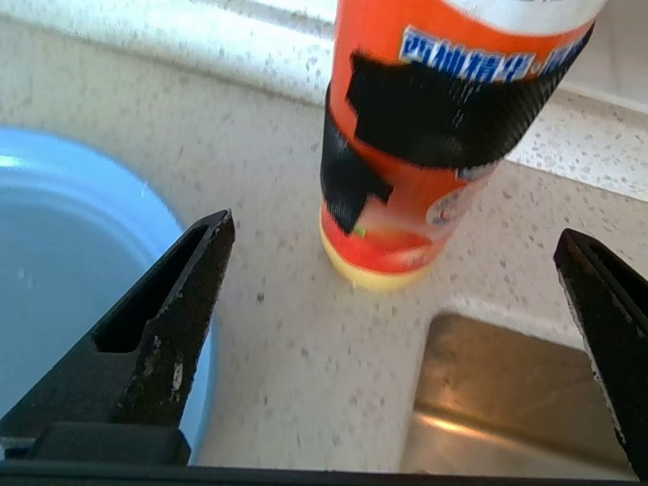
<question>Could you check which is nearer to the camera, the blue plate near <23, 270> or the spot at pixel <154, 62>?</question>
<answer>The blue plate near <23, 270></answer>
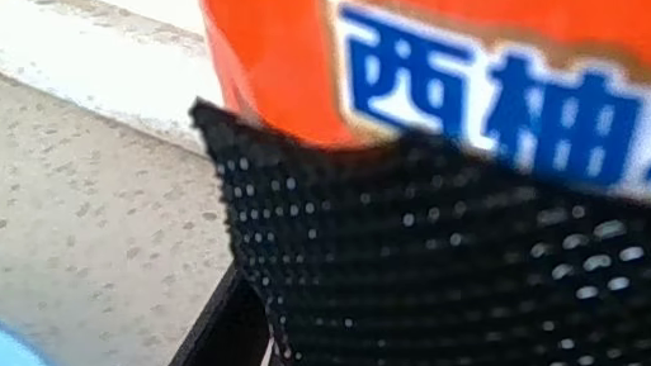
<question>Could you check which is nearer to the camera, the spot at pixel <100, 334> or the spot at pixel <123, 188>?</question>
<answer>The spot at pixel <100, 334></answer>
